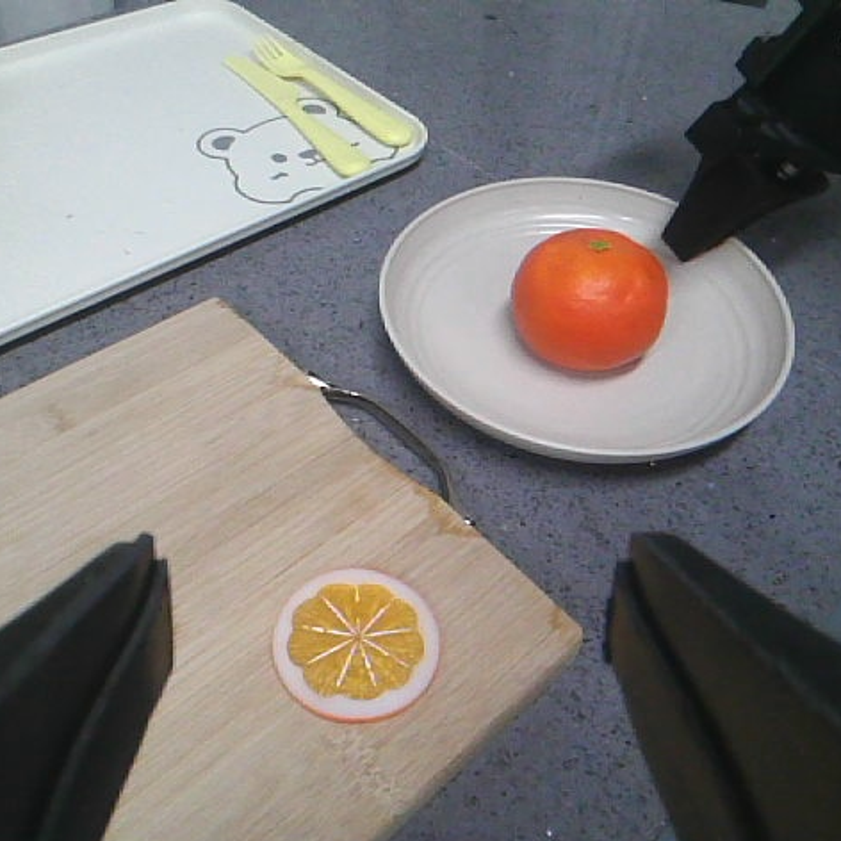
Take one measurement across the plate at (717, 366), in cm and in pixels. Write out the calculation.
Physical size ≈ 19.9 cm
Edges: (383, 320), (792, 320)
Size in pixels = 792 - 383 = 409 px
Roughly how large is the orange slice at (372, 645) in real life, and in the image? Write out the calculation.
Physical size ≈ 5.8 cm
Edges: (273, 645), (439, 645)
Size in pixels = 439 - 273 = 166 px
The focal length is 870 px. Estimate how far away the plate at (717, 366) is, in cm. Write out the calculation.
Depth = focal length · physical size / size in pixels = 870 · 19.9 / 409 = 42.3 cm
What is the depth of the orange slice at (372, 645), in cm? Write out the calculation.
Depth = focal length · physical size / size in pixels = 870 · 5.8 / 166 = 30.4 cm
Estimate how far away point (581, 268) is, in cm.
40.6
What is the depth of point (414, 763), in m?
0.285
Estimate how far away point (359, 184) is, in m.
0.524
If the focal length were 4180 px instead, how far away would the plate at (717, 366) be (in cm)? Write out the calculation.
Depth = focal length · physical size / size in pixels = 4180 · 19.9 / 409 = 203.4 cm
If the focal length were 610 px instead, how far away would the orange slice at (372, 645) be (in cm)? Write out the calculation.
Depth = focal length · physical size / size in pixels = 610 · 5.8 / 166 = 21.3 cm
